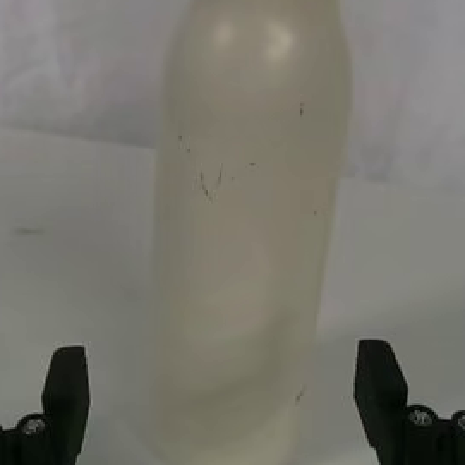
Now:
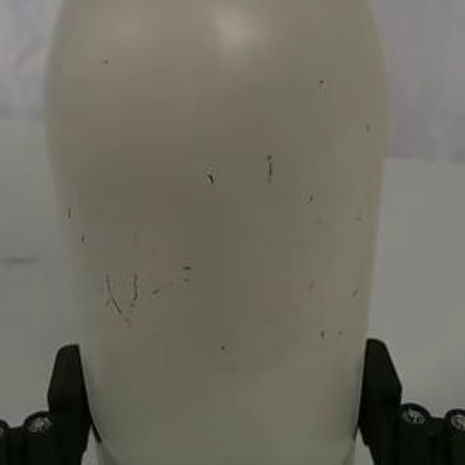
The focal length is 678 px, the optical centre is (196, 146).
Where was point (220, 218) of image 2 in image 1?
[270, 134]
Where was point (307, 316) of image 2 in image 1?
[304, 197]
